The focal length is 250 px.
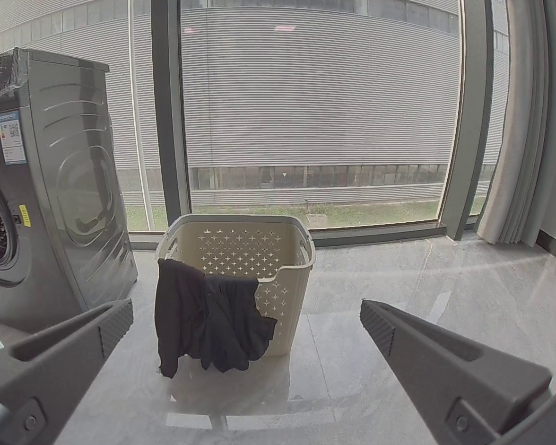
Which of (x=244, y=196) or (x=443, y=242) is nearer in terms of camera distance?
(x=244, y=196)

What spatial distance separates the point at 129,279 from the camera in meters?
0.86

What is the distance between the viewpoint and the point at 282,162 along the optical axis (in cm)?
109.8

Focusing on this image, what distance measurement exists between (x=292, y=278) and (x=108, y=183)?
2.108 feet

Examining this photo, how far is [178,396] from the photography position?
22.21 inches

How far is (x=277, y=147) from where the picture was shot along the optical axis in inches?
41.66

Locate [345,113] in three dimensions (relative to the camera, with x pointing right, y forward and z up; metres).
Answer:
(0.318, 1.034, 0.482)

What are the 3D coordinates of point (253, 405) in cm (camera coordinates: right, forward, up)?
(-4.7, 57.4, -47.9)

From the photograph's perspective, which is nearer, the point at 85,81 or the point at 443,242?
the point at 85,81

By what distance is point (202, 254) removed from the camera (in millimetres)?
797

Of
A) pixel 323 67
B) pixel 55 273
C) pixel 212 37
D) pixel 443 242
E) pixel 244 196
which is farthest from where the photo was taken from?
pixel 443 242

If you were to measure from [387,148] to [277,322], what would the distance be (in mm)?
984

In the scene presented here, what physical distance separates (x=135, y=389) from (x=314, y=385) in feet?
1.59

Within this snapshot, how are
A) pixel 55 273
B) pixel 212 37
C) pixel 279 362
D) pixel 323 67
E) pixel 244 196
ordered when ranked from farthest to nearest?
pixel 244 196 → pixel 323 67 → pixel 212 37 → pixel 279 362 → pixel 55 273

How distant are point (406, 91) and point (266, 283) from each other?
1109mm

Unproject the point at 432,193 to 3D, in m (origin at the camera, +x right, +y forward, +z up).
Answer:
(0.920, 1.348, 0.143)

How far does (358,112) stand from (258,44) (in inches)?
21.23

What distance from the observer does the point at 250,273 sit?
2.760 ft

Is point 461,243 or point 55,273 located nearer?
point 55,273

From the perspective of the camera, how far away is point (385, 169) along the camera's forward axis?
1.22m

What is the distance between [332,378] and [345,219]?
2.722ft

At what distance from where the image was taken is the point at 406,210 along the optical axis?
4.477ft

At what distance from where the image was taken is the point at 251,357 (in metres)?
0.58
